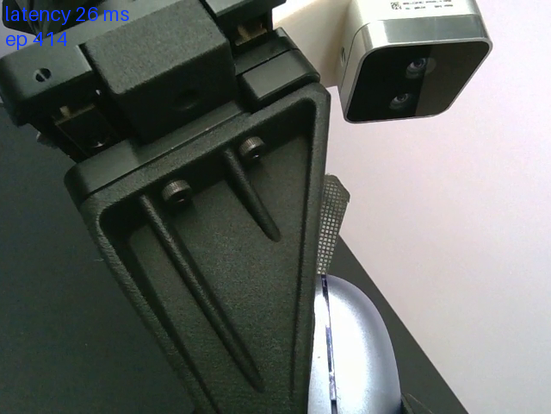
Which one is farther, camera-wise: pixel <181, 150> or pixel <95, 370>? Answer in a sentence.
I think pixel <95, 370>.
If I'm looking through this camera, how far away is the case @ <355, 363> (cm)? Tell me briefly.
9.1 cm, roughly.
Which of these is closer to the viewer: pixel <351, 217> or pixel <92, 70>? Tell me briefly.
Going with pixel <92, 70>.
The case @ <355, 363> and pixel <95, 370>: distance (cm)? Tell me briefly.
About 35.5 cm, straight-line.
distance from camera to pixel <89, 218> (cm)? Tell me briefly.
Somewhere near 8.4 cm.
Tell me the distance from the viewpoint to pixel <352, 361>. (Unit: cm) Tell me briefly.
Roughly 9.1 cm.
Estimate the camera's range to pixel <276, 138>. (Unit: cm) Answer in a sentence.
The depth is 9.7 cm.
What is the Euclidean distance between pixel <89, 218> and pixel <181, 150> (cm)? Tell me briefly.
roughly 2.5 cm
